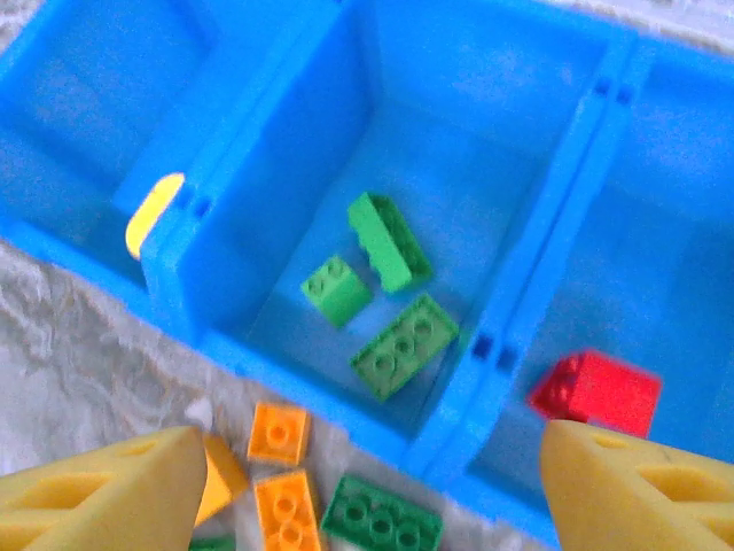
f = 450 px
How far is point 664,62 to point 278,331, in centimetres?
Around 26.0 centimetres, point to point.
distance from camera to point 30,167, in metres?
Looks like 0.275 metres.
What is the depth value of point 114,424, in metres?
Close to 0.301 metres.
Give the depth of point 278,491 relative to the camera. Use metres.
It's 0.262 metres away.
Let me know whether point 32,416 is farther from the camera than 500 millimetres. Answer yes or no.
no
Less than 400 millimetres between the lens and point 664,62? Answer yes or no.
yes
